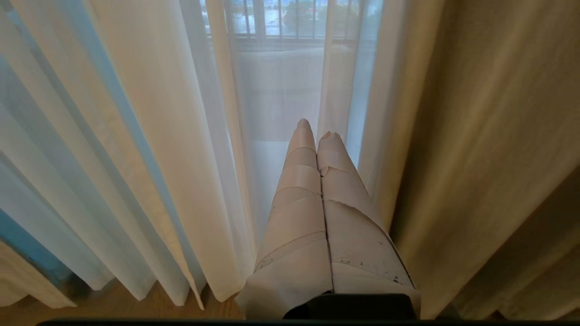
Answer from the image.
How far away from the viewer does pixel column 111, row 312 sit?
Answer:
110.8 cm
